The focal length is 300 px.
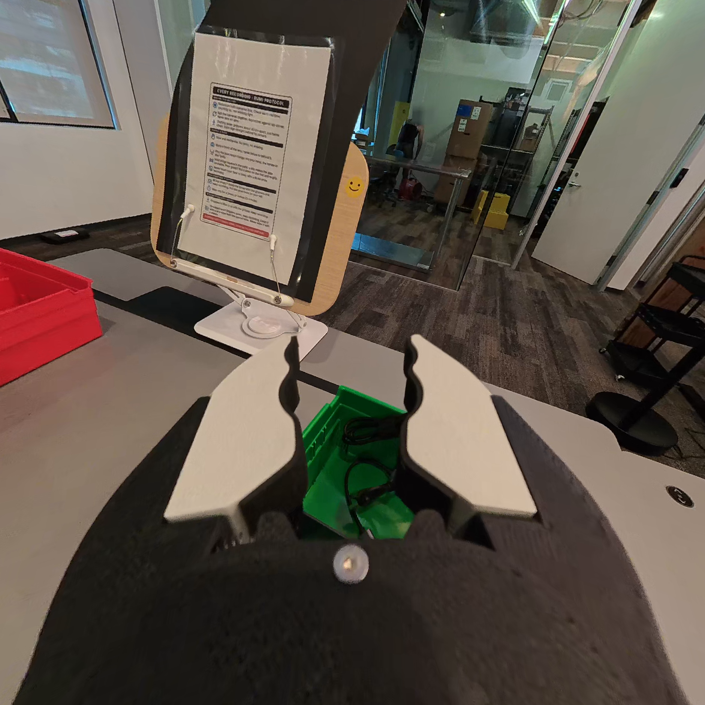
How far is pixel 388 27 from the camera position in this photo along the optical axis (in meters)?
0.388

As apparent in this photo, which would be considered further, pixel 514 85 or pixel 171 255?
pixel 514 85

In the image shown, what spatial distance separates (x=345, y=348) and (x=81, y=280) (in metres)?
0.444

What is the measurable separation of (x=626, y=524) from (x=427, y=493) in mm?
505

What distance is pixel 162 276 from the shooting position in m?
0.725

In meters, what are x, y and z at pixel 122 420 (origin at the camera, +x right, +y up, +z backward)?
(-0.306, -0.091, -0.404)

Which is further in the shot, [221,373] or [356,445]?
[221,373]

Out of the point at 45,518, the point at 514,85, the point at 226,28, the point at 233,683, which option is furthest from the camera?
the point at 514,85

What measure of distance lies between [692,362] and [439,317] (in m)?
1.335

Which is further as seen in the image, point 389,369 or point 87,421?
point 389,369

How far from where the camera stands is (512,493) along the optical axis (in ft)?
0.212

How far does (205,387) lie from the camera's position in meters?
0.471

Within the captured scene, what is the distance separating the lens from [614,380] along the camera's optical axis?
6.388 feet

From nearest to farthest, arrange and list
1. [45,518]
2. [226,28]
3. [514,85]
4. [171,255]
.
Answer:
[45,518]
[226,28]
[171,255]
[514,85]

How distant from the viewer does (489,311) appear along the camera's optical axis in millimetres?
2531

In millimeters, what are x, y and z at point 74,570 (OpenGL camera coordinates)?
(-49, -38, -53)

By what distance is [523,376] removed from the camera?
73.00 inches

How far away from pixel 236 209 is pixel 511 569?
0.508 metres

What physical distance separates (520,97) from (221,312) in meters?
6.189

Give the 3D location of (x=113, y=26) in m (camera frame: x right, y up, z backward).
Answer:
(-1.888, 2.576, -2.411)

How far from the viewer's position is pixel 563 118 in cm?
399.0

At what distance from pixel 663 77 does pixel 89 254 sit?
458.9 cm

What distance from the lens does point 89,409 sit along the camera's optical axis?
411mm
